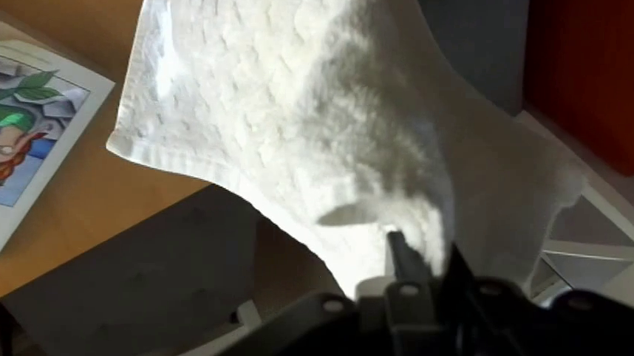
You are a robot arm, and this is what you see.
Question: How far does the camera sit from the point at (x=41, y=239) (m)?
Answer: 0.467 metres

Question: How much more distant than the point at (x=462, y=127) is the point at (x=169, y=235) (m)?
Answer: 0.686 metres

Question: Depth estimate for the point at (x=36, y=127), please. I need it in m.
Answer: 0.392 metres

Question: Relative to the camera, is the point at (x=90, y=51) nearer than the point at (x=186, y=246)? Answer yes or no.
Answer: yes

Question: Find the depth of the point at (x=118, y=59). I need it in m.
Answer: 0.412 metres

